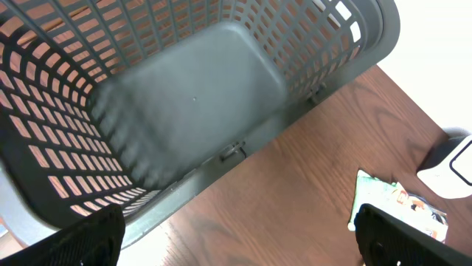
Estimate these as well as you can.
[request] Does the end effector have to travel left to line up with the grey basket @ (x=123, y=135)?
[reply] Yes
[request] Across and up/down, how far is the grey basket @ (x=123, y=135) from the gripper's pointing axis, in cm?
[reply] 22.0 to the left, then 13.4 down
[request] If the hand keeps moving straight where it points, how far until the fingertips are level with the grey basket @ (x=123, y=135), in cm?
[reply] 34.1
